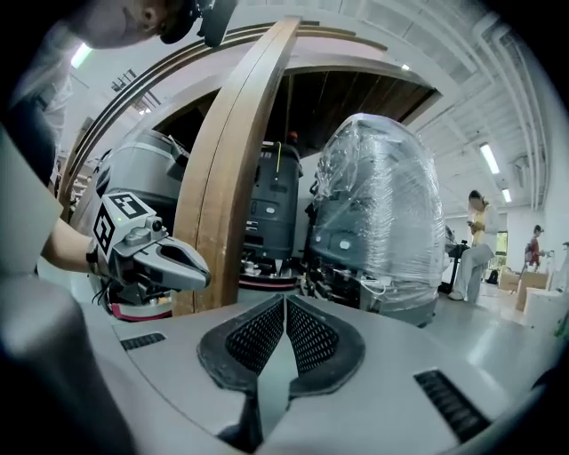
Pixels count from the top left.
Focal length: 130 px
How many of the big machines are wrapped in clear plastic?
One machine is wrapped in clear plastic.

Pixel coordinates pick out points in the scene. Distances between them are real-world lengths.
Could you work out the distance between the point at (349,230) and the point at (191,170)? Round it.
59 centimeters.

What depth would a depth sensor at the camera report for the point at (283,283)? Round it.
87 centimeters.

Say how far the plastic-wrapped machine at (382,205) is from the point at (283,283). Round it.
73 centimeters.

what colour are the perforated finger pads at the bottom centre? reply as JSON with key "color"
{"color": "black"}

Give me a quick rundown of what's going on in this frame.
Fisheye wrist view of a bright indoor workspace, with a black perforated gripper at the bottom centre. A person on the left has a second gripper with black-and-white markers by a tall wooden piece, and bulky grey machines stand behind it, one covered in clear film. More people are in the background on the right.

Work out how far the point at (163,268) is from the point at (358,115). Round it.
84 centimeters.

